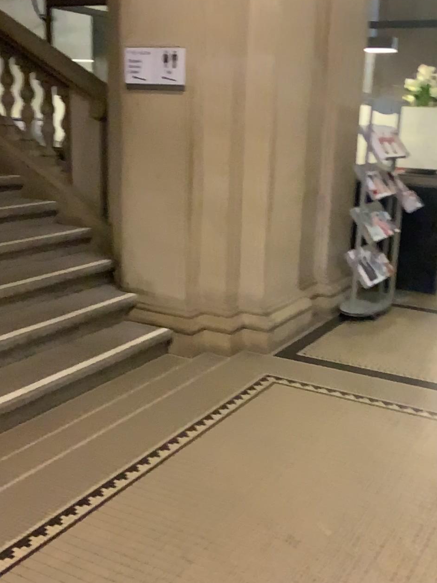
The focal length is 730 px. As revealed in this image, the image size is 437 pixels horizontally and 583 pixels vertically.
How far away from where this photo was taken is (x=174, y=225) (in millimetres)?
4542

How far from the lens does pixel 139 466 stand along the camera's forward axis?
3.12 m

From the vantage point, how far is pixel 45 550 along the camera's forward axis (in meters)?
2.52

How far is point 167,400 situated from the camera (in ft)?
12.6

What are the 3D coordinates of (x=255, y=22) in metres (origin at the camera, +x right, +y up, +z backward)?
(0.22, 1.58, -4.29)

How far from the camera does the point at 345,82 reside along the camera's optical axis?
4.85m

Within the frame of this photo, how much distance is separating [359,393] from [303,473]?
104 centimetres

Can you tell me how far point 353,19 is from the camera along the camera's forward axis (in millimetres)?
4781

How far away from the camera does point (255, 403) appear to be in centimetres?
386

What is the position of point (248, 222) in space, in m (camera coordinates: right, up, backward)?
(0.19, 0.43, -4.57)

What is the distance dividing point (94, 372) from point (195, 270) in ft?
3.24

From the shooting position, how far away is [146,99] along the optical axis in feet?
14.4

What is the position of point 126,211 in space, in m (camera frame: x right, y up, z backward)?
(-0.58, 0.50, -4.61)

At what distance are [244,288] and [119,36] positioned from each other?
1703 millimetres

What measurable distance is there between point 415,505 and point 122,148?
2.74 metres

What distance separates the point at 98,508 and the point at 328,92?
125 inches

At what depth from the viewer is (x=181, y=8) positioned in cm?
426

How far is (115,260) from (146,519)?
2.39 meters
